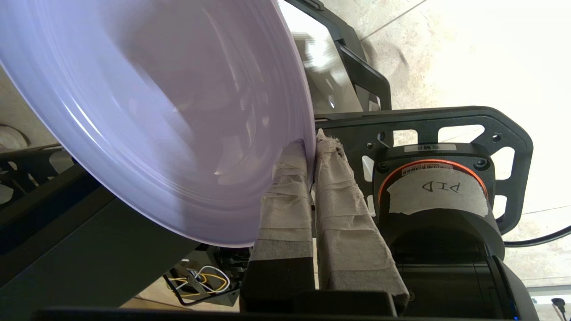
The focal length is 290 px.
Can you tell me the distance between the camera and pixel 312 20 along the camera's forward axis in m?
0.418

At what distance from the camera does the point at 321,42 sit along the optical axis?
43.3 centimetres

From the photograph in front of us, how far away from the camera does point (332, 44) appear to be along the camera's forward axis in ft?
1.413

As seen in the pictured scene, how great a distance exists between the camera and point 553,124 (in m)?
0.608

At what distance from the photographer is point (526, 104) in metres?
0.597

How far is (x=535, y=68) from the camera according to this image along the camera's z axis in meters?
0.555

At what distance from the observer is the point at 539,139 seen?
25.18 inches
